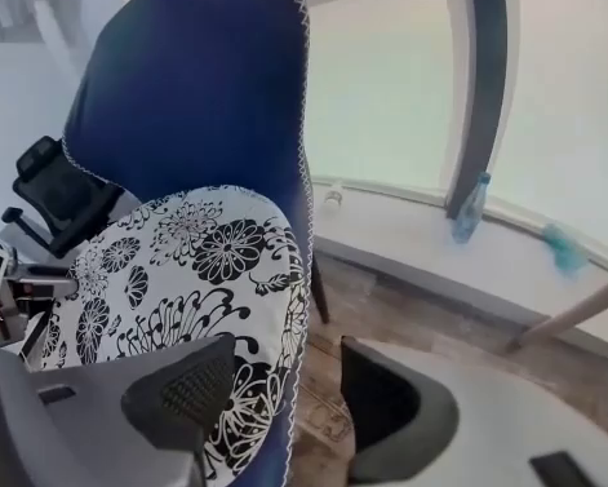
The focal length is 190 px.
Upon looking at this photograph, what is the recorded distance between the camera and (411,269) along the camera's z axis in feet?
1.585

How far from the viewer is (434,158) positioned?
56.6cm

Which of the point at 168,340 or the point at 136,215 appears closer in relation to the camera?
the point at 168,340

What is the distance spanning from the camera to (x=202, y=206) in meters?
0.253

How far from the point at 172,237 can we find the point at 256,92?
0.212 m

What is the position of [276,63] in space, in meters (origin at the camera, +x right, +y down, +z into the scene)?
(-0.024, -0.186, 0.157)

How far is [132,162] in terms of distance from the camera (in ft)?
0.786

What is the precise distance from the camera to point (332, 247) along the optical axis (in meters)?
0.604

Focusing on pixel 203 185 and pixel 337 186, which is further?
pixel 337 186

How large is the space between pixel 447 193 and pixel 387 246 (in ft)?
1.073

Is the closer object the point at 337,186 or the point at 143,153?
the point at 143,153

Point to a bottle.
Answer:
[469, 209]

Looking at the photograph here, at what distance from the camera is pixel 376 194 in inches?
28.68

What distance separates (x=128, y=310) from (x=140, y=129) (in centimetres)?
25.0

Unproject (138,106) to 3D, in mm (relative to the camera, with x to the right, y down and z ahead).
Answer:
(-221, -188, 177)

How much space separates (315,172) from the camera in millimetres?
893

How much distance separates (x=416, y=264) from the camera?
0.477 metres

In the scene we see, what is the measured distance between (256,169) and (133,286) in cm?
22.5
